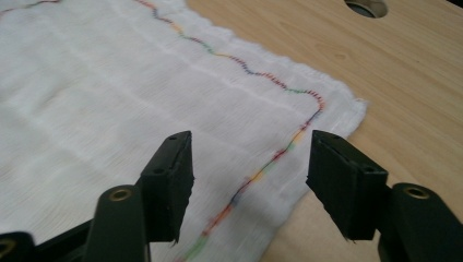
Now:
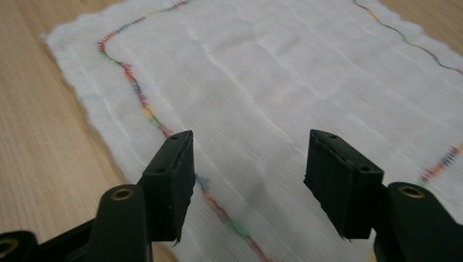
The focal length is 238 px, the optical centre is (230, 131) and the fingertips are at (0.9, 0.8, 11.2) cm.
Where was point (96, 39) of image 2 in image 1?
out of view
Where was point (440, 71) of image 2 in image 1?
[247, 81]
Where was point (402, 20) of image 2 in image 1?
[212, 26]
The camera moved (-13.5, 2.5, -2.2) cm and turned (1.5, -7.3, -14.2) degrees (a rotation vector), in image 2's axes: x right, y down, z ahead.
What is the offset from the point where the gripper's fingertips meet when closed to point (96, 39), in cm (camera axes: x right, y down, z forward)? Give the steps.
In image 1: out of view, so can't triangulate
Depth by eye: about 16.7 cm
Right of the camera = (x - centre x) * depth / focal length = (96 - 230) * 16.7 / 238 = -9.4 cm
Down from the camera = (y - centre y) * depth / focal length = (39 - 131) * 16.7 / 238 = -6.5 cm
Offset = (right, down, depth) - fingertips = (-9.4, -6.5, 16.7) - (0.9, 0.8, 11.2) = (-10.3, -7.3, 5.5) cm
Between the fingers? no
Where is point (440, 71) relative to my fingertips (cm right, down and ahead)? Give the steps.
In image 1: (247, 81)
Lens distortion: small
Without the rotation = (247, 81) rotated by (-1.5, 7.3, 14.2) degrees = (289, 96)
Parallax in x = 289 - 440 = -151 px
Pixels from centre = 289 - 230 = 59 px
Depth = (focal length * move right - pixels from centre * move ahead) / parallax = (238 * (-13.5) - 59 * (-2.2)) / (-151) = (-3213 - (-129.8)) / (-151) = -3083.2 / (-151) = 20.4 cm
Right of the camera: about 18.2 cm
Down from the camera: about -5.2 cm
Offset = (right, down, depth) - fingertips = (18.2, -5.2, 20.4) - (0.9, 0.8, 11.2) = (17.3, -6.0, 9.2) cm
Between the fingers? no
